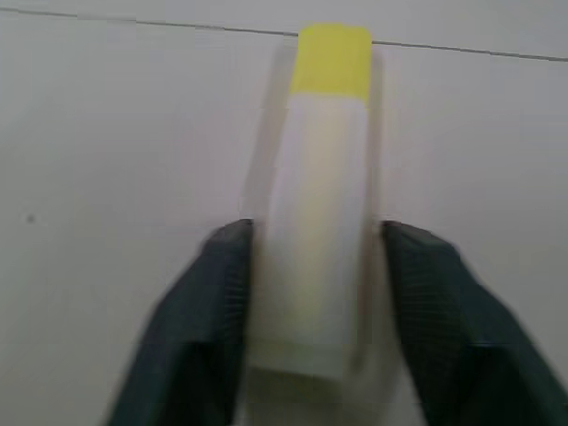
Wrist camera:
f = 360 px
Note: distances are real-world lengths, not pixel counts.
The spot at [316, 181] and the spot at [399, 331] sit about 4.3 centimetres from each other.
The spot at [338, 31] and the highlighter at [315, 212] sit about 6.9 centimetres from each other.
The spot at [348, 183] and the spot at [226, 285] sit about 4.7 centimetres from each other.
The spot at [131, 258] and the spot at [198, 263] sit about 4.1 centimetres from each other.
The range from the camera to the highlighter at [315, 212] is 9.4 centimetres.
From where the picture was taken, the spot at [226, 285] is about 6.8 centimetres away.
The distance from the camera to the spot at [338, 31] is 12.4 centimetres.
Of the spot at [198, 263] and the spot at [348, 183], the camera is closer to the spot at [198, 263].
